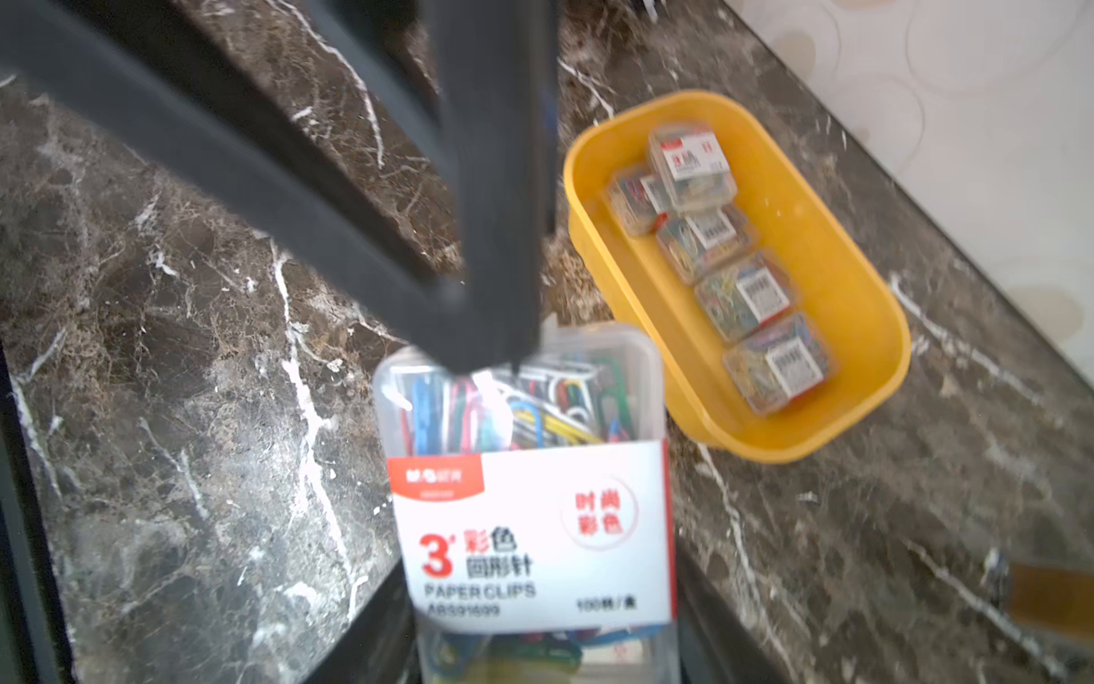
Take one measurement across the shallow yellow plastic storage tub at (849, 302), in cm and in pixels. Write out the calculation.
True size ~ 24.5 cm
Edge pixels: (620, 115), (836, 435)
Size in pixels = sqrt((836 - 620)**2 + (435 - 115)**2) = 386 px
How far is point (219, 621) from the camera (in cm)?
23.2
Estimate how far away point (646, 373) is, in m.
0.07
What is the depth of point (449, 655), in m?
0.07
